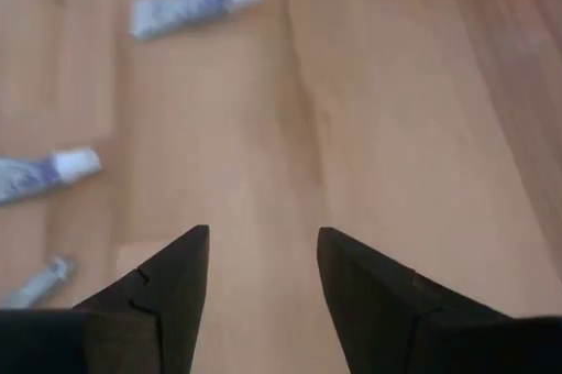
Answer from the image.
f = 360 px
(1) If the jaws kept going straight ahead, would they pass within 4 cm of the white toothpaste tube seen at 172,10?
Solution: No
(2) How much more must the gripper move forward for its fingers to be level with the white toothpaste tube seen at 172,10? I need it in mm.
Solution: 196 mm in the pointing direction.
